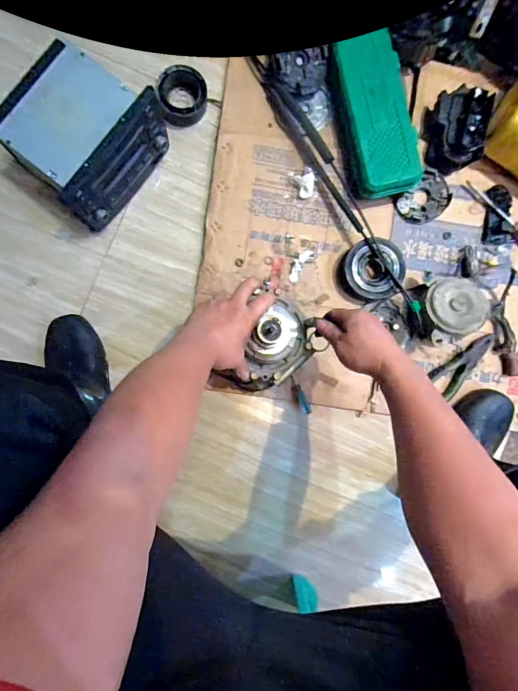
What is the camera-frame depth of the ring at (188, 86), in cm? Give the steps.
Opposite edges: (181, 64), (181, 127)
Physical size across the line of sight ≈ 11.0 cm
Size in pixels = 127 - 64 = 63 px
Focal length ≈ 380 px
Distance from the camera = focal length × physical size / size in pixels = 380 × 11.0 / 63 = 66.3 cm
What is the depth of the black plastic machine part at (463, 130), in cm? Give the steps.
Opposite edges: (460, 85), (460, 169)
Physical size across the line of sight ≈ 14.4 cm
Size in pixels = 169 - 85 = 84 px
Distance from the camera = focal length × physical size / size in pixels = 380 × 14.4 / 84 = 65.1 cm
